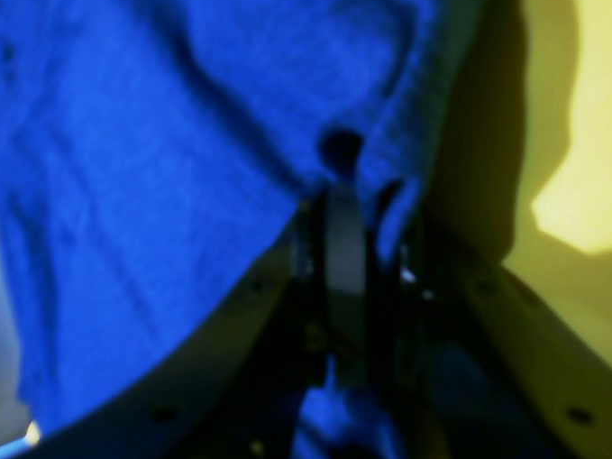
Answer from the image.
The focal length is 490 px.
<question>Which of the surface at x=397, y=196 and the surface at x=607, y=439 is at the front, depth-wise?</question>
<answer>The surface at x=607, y=439</answer>
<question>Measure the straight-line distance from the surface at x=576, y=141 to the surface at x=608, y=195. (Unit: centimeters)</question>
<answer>1.3 centimeters</answer>
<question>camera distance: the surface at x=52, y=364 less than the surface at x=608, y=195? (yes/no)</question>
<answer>No</answer>
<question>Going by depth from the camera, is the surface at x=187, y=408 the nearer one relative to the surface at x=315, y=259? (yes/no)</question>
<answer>Yes</answer>
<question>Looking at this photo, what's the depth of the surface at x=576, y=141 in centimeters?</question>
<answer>9.5 centimeters</answer>
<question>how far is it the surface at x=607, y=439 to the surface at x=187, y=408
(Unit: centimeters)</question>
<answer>4.9 centimeters</answer>
